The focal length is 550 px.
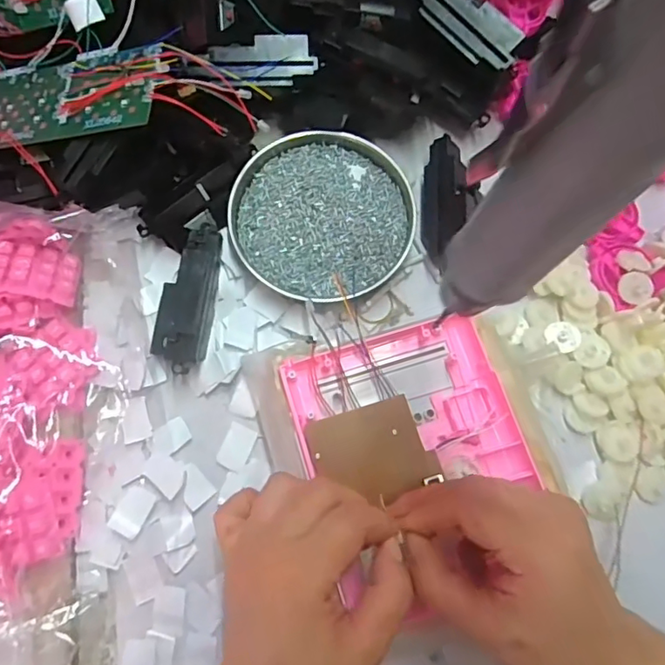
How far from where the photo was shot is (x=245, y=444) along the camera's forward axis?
15.37 inches

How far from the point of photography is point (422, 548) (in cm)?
29.4

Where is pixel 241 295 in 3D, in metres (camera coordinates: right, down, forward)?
(-0.069, -0.029, 0.412)

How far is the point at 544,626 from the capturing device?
0.260 meters

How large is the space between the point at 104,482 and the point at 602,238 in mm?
405

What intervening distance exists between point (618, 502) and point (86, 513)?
13.81 inches

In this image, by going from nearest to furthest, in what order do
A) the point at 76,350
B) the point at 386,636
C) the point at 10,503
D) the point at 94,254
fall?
the point at 386,636 < the point at 10,503 < the point at 76,350 < the point at 94,254

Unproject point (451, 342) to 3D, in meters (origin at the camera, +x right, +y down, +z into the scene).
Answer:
(0.079, 0.006, 0.379)

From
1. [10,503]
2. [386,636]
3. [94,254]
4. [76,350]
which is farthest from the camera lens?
[94,254]

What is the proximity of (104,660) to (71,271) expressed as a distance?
256mm

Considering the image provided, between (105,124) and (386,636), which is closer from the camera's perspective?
(386,636)

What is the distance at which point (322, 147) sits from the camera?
0.428m

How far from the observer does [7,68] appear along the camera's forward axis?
0.397m

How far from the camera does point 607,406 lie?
1.309ft

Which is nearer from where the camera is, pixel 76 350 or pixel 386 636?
pixel 386 636

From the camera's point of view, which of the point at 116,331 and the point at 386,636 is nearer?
the point at 386,636

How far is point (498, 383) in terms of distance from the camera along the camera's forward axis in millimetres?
363

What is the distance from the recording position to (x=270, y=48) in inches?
14.90

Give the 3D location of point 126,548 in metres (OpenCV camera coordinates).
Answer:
(-0.137, 0.142, 0.371)

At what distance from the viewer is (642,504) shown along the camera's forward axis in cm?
39.3

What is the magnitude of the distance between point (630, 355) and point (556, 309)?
5.6 cm

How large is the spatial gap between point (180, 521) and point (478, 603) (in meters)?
0.197

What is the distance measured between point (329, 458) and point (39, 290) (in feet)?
0.739
